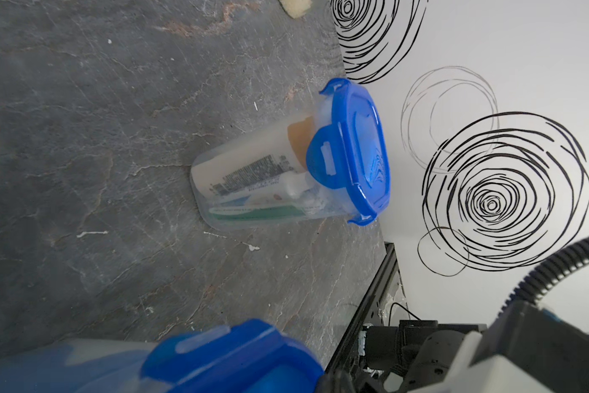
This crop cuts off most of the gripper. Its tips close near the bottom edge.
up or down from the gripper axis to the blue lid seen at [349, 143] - up
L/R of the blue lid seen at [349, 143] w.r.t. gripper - right
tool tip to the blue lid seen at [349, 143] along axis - 3.9 inches
